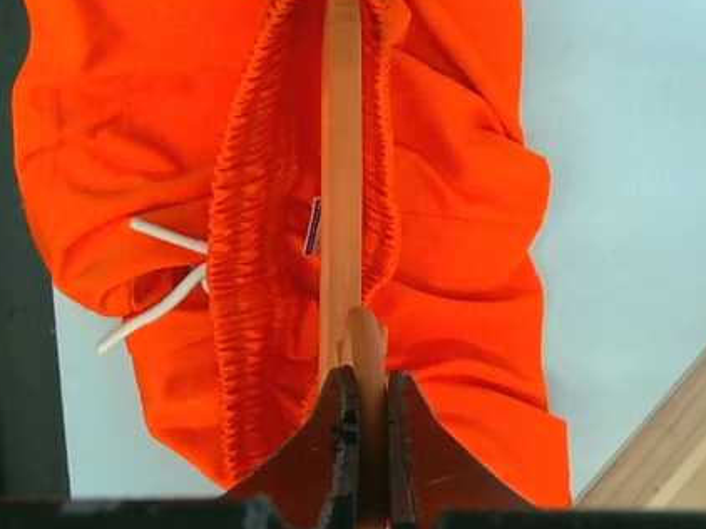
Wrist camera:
Which one is more in the foreground, point [636, 439] or point [494, 4]? Answer: Point [494, 4]
What distance separates point [442, 263] from the camera? Answer: About 38.1 cm
am i right that point [648, 251] is further from camera than point [191, 166]
Write 1 for yes and 0 for no. Answer: 1
Say the depth of point [280, 295]. Answer: About 33.1 cm
what is distance between point [191, 166] and point [636, 439] Answer: About 37.6 cm
Depth of point [112, 395] from the viewer? Answer: About 36.8 cm
